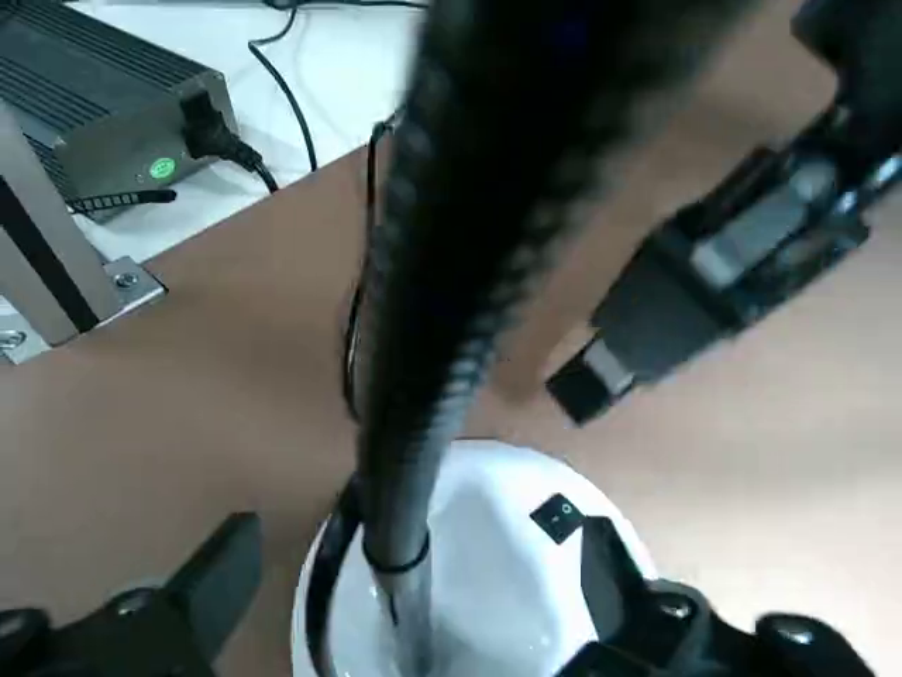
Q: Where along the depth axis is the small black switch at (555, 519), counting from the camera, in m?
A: 0.22
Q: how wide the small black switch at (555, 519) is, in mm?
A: 17
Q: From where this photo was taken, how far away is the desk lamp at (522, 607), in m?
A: 0.20
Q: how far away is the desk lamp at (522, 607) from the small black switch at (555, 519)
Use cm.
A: 4
